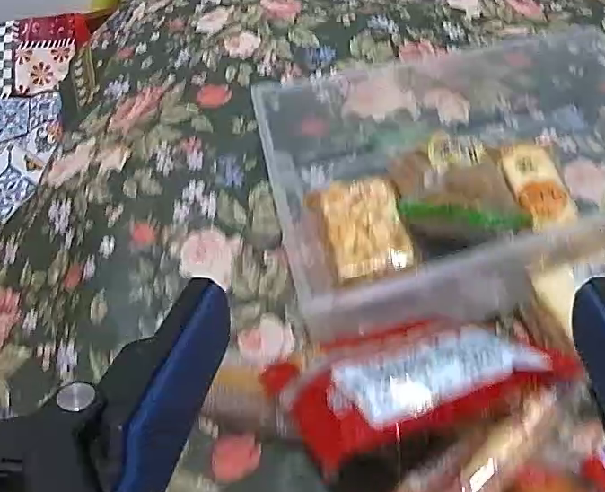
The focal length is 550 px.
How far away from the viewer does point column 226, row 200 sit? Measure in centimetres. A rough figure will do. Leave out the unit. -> 38
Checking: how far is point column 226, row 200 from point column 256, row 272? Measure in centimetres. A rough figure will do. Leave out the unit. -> 6
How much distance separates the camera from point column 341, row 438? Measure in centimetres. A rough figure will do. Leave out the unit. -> 19
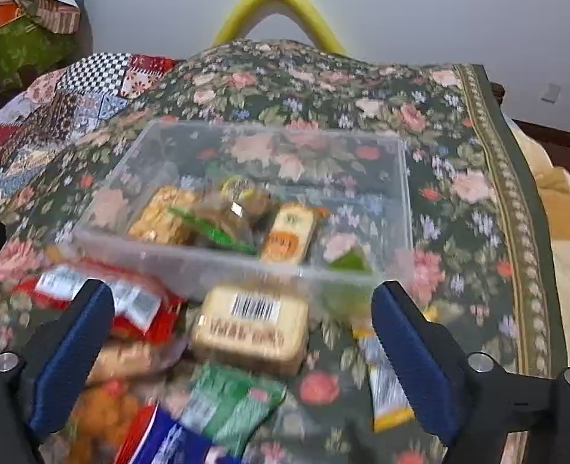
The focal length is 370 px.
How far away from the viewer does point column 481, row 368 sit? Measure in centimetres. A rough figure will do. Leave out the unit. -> 7
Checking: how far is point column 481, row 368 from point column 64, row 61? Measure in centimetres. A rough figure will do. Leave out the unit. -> 189
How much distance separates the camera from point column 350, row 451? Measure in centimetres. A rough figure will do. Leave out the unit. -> 22
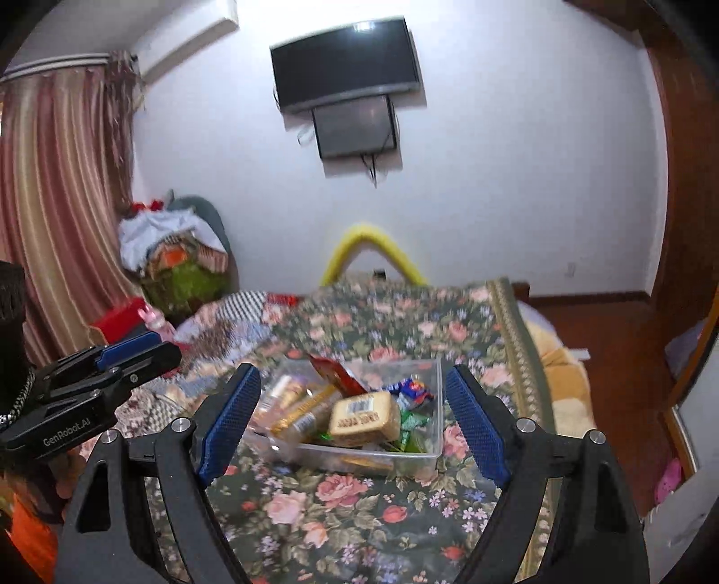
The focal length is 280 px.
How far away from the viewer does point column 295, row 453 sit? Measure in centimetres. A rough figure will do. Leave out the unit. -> 32
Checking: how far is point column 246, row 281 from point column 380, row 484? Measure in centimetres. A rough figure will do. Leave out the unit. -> 177
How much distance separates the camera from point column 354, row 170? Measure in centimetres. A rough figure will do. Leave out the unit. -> 137
